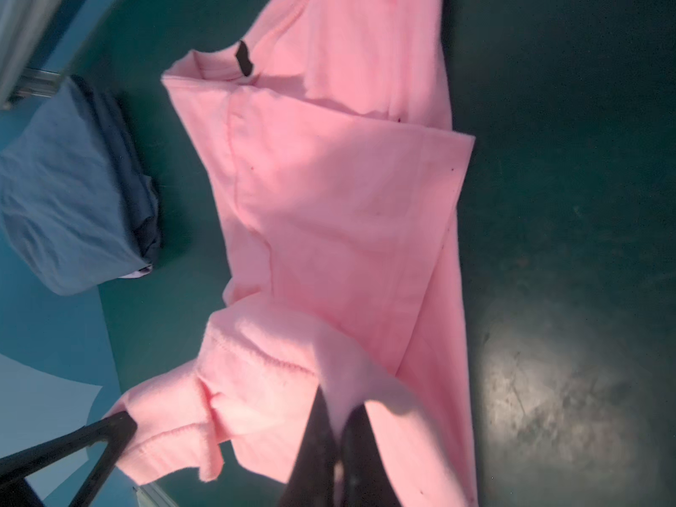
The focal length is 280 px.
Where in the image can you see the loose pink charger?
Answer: This image doesn't seem to have a loose pink charger in it.
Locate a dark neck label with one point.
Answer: (243, 57)
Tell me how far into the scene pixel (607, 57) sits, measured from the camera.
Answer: 0.118 meters
